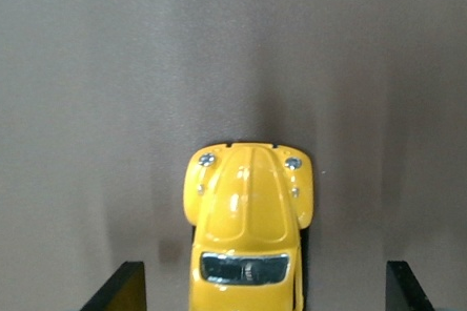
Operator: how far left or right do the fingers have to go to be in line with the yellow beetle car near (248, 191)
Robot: left 5 millimetres
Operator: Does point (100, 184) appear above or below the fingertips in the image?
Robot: above
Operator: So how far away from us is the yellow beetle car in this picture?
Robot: 141 millimetres
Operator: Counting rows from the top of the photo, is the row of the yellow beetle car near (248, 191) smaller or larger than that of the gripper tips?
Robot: smaller
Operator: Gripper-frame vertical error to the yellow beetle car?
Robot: up 38 millimetres
